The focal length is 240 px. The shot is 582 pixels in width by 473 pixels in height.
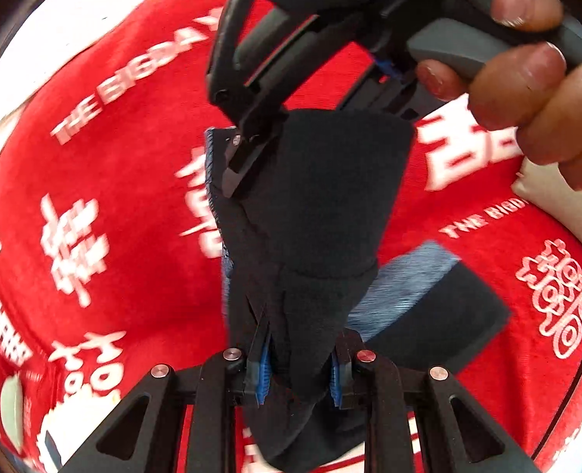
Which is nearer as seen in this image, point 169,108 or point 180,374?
point 180,374

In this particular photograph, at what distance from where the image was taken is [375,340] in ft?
0.770

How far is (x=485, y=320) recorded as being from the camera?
0.670 feet

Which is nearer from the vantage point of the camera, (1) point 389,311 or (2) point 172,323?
(1) point 389,311

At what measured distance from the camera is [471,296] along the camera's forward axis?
0.227 meters

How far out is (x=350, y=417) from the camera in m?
0.197

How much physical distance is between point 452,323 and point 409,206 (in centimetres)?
17.9

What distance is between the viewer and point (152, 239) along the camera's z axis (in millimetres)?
290

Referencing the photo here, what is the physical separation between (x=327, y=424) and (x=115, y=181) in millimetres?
400

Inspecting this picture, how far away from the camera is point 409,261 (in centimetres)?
27.7

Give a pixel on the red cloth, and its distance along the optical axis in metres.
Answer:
(117, 201), 0.266 metres

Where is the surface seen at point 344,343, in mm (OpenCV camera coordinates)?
(20, 41, 83)

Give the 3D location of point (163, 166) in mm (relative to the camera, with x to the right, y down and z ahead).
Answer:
(-162, -90, 264)

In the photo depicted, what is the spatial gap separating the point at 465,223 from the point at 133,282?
54.2cm

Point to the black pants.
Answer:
[322, 230]

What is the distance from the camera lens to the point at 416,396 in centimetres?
5.7

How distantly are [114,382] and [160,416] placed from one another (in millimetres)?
485

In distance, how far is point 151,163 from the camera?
0.261 meters
